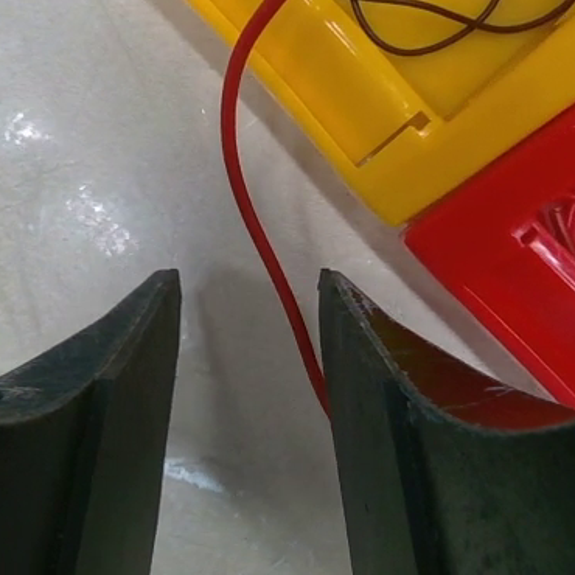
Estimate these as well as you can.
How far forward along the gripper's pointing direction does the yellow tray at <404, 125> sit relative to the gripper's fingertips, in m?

About 0.008 m.

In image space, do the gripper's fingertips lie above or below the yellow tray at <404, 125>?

Below.

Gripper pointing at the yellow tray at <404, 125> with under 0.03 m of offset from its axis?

Nope.

